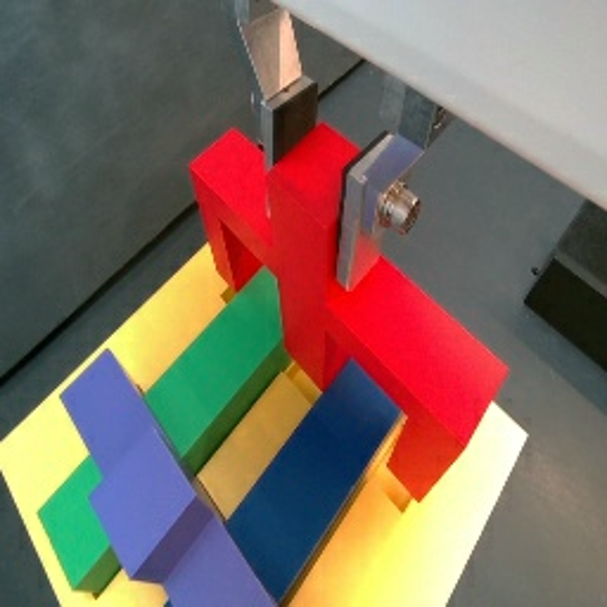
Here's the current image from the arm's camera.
**Checking: how far is the spot at column 477, row 359 from my camera right now? Reply in plain English.**
Its depth is about 5.7 inches.

**Estimate how far from the lens the spot at column 228, row 323 is. Reply in plain English.**
Depth: 8.9 inches.

**Along the viewing direction, how far away is the spot at column 29, row 39? Reply in plain English.**
It's about 11.3 inches away.

**Along the viewing direction, how far away is the spot at column 371, row 352? Reply in plain English.**
The depth is 5.8 inches.

**Give the 3D distance separating the spot at column 371, row 352 and the spot at column 131, row 311. Reply in plain English.**
Best guess: 9.9 inches.

**please estimate depth for the spot at column 131, row 311
Reply in plain English.**
It's about 12.9 inches away.

**Using depth, how far is the spot at column 228, row 323 from the spot at column 29, row 39? Reply in plain English.**
Around 9.5 inches.

